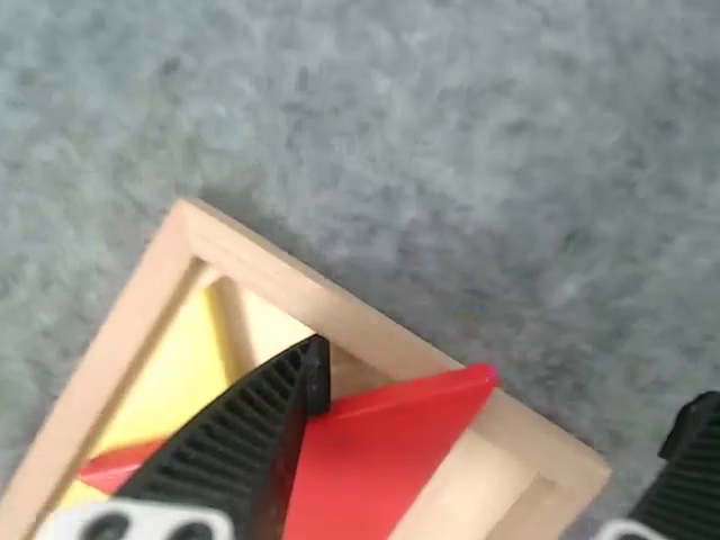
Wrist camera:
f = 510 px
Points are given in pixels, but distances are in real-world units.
pixel (376, 179) / pixel (549, 221) distance - 43 mm.
pixel (376, 179) z-depth - 121 mm.
line length pixel (438, 159) to pixel (20, 302) - 110 mm.
depth to pixel (196, 198) - 123 mm.
distance from camera to pixel (438, 159) - 120 mm.
sensor-to-pixel (20, 302) distance - 128 mm.
